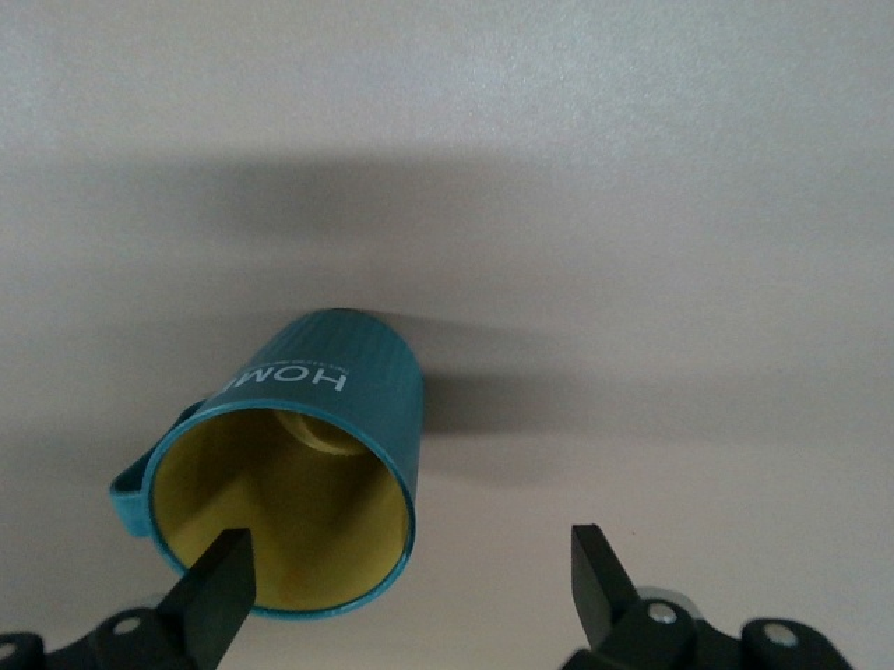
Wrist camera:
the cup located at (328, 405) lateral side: left
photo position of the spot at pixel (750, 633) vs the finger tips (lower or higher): lower
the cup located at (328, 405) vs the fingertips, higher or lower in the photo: higher
